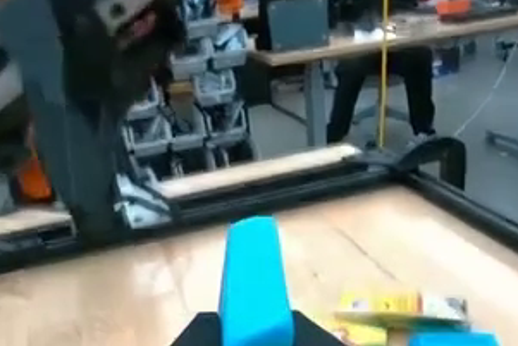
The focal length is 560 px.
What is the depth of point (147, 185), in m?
0.689
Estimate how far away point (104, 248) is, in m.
0.628
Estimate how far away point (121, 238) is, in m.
0.628
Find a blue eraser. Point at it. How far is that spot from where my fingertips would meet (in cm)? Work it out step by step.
Where the fingertips would meet: pixel (245, 334), depth ≈ 10.9 cm
Blue eraser: pixel (255, 314), depth ≈ 9.0 cm
Ahead = object depth - fingertip depth = 9.0 - 10.9 = -1.9 cm
Right of the fingertips ≈ 0.0 cm
Down from the fingertips ≈ -0.6 cm
Total distance = √(ahead² + right² + down²) = √((-1.9)² + 0.0² + (-0.6)²) = 2.0 cm
